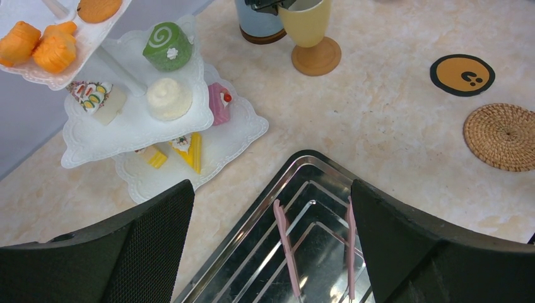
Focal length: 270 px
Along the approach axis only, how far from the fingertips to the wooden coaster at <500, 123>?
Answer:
Roughly 8.1 in
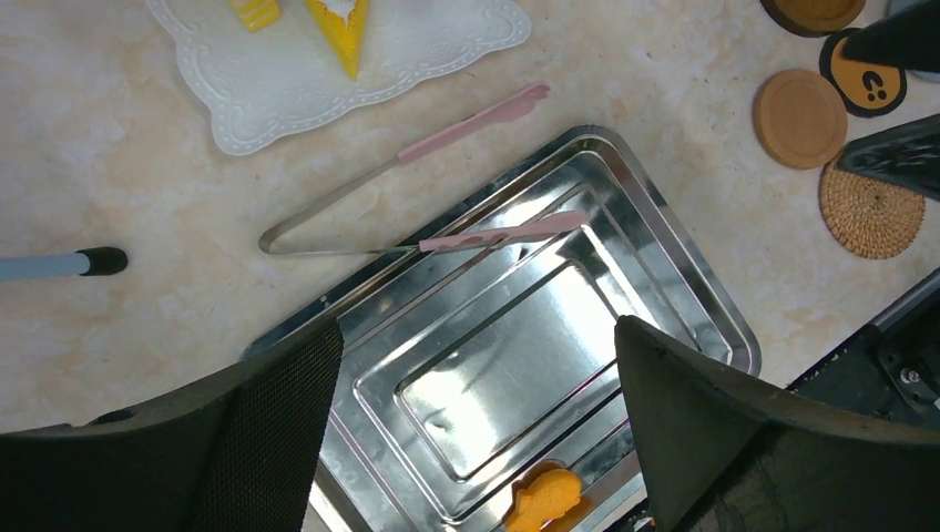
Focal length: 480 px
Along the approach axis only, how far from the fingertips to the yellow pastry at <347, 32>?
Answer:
Roughly 10.1 in
